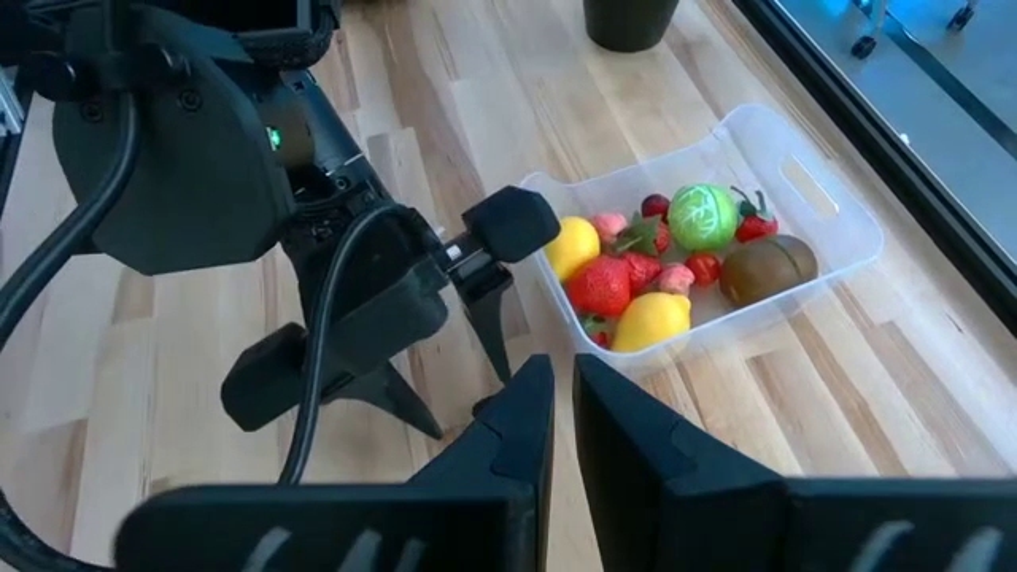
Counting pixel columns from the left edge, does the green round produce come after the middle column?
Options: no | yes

yes

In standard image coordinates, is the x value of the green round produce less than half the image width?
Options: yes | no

no

